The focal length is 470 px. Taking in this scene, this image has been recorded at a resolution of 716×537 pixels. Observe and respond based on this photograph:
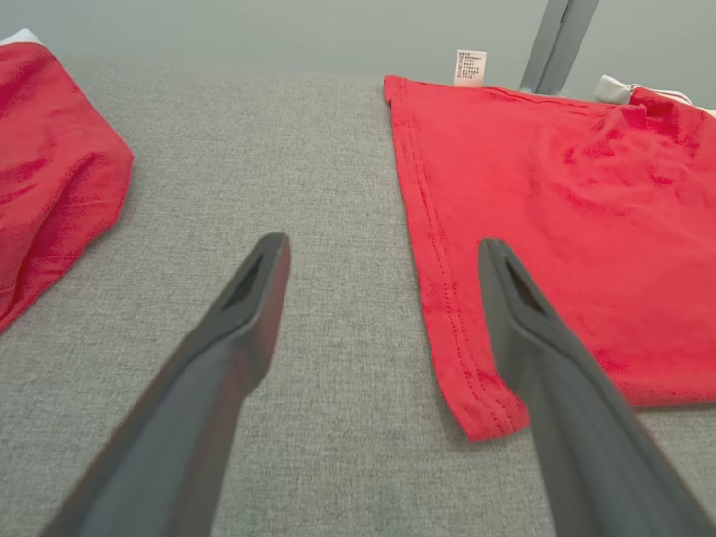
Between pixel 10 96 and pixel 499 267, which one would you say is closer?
pixel 499 267

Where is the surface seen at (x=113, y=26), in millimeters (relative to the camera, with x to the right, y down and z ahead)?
(-333, -330, 611)

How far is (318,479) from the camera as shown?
0.17 m

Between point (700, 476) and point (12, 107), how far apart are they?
359mm

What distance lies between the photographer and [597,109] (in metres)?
0.38

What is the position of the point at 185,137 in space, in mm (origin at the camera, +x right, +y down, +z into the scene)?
(-107, -82, 288)

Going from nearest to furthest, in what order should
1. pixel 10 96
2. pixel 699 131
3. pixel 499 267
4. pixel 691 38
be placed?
pixel 499 267, pixel 10 96, pixel 699 131, pixel 691 38

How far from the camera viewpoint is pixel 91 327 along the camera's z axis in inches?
7.62

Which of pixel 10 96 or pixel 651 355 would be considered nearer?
pixel 651 355

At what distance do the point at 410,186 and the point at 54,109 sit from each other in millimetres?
200

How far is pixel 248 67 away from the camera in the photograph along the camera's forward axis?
1.257ft

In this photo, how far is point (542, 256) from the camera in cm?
23.8

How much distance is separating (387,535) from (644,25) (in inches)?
30.11

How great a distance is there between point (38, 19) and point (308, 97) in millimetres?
512

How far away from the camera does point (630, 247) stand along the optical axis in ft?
0.81

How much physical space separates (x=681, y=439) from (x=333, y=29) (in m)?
0.62

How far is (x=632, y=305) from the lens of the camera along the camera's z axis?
0.721 feet

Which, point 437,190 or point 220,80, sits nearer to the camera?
point 437,190

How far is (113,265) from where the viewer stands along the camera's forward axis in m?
0.21

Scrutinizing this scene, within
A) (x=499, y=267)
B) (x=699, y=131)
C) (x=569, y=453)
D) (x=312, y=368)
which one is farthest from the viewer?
(x=699, y=131)

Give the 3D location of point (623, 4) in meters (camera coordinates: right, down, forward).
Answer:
(0.375, -0.373, 0.615)

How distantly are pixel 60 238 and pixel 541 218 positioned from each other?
23.9cm

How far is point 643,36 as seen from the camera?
2.122ft
